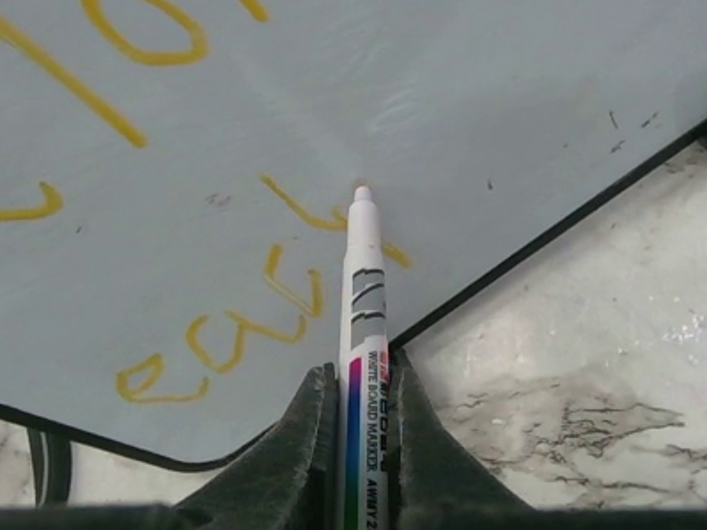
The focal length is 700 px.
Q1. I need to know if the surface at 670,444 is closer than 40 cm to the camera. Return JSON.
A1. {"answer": true}

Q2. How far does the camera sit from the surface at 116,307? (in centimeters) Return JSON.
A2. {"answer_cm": 20.1}

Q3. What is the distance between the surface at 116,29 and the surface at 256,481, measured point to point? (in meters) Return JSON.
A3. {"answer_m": 0.103}

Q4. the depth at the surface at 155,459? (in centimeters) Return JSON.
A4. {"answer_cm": 25.6}

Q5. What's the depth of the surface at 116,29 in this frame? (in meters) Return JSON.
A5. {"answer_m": 0.148}

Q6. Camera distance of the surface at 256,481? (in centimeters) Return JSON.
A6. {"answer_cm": 8.9}

